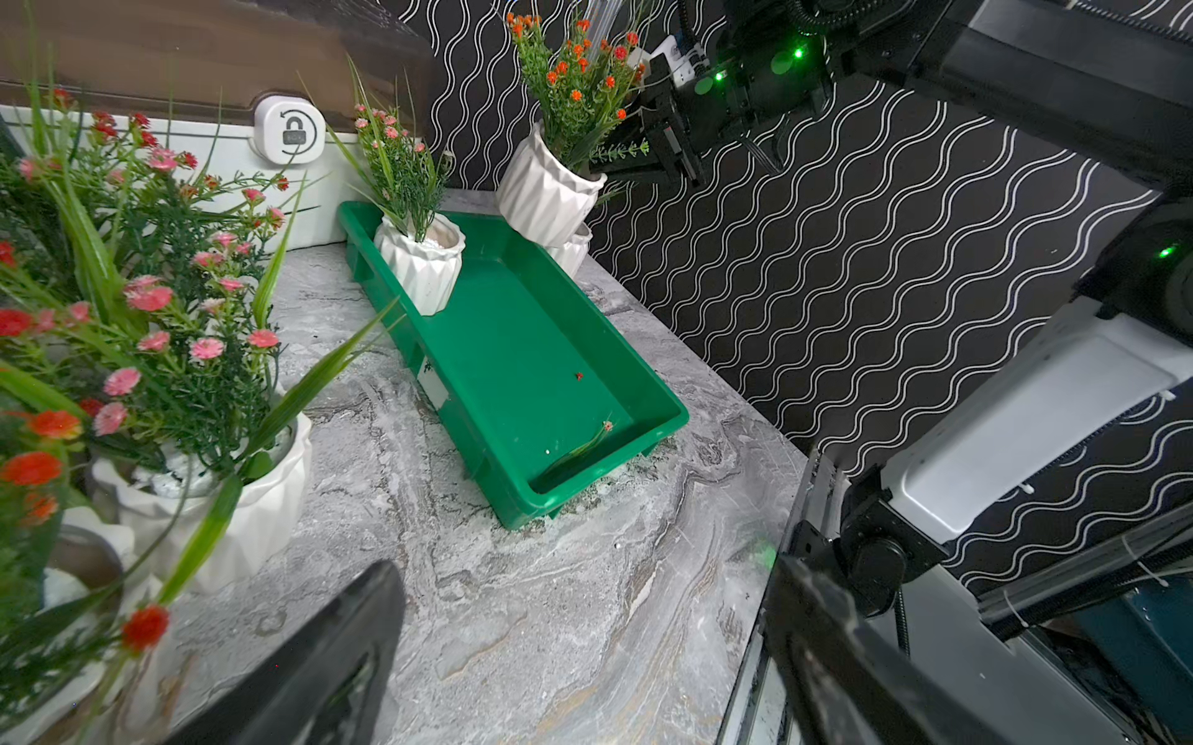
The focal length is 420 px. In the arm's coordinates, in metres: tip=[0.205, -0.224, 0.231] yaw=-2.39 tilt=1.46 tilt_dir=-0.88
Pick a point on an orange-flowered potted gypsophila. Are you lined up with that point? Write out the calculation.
Orange-flowered potted gypsophila: pixel (581, 79)
Where the gripper would land, going straight down: below the picture
Gap right in the picture ≈ -0.039 m
Gap up in the picture ≈ 0.367 m
Picture right, in the arm's axes = (cos(yaw), sin(yaw)) = (cos(-2.39), sin(-2.39)) = (-0.731, -0.683)
Picture up, in the arm's axes = (-sin(yaw), cos(yaw)) = (0.683, -0.731)
Move = gap right × picture right + gap up × picture up = -0.039 × (-0.731, -0.683) + 0.367 × (0.683, -0.731) = (0.279, -0.242) m
New position = tip + move = (0.205, -0.224) + (0.279, -0.242) = (0.484, -0.466) m
Distance to move = √(0.279² + (-0.242)²) = 0.369 m
Lined up (within 0.02 m)? 0.369 ≥ 0.02, so no
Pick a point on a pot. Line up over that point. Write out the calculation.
Pot: pixel (544, 197)
Where the gripper would land, going straight down: below the picture
Gap right in the picture ≈ -0.030 m
Gap up in the picture ≈ 0.355 m
Picture right, in the arm's axes = (cos(yaw), sin(yaw)) = (cos(-2.39), sin(-2.39)) = (-0.731, -0.683)
Picture up, in the arm's axes = (-sin(yaw), cos(yaw)) = (0.683, -0.731)
Move = gap right × picture right + gap up × picture up = -0.030 × (-0.731, -0.683) + 0.355 × (0.683, -0.731) = (0.264, -0.239) m
New position = tip + move = (0.205, -0.224) + (0.264, -0.239) = (0.469, -0.463) m
Distance to move = √(0.264² + (-0.239)²) = 0.356 m
Already lined up (within 0.02 m)? 0.356 ≥ 0.02, so no
